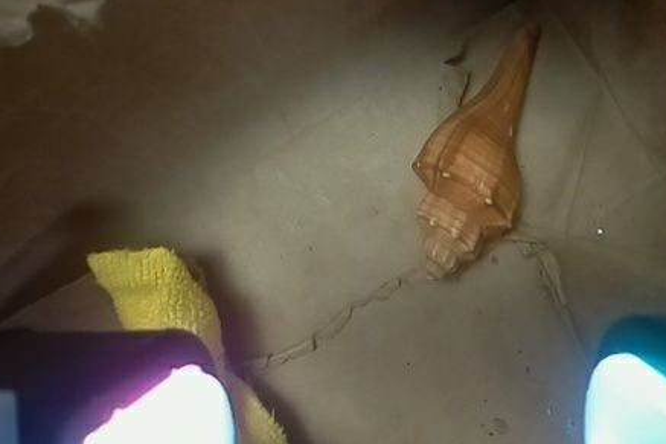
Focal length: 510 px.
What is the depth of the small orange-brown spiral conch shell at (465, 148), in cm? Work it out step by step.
Real size ≈ 2.7 cm
Edge pixels: (425, 144), (516, 155)
Size in pixels = √((516 − 425)² + (155 − 144)²) = 92 px
Depth = focal length × real size / size in pixels = 510 × 2.7 / 92 = 15.0 cm
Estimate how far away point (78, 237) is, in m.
0.164
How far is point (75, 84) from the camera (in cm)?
12.8
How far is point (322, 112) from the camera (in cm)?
16.9
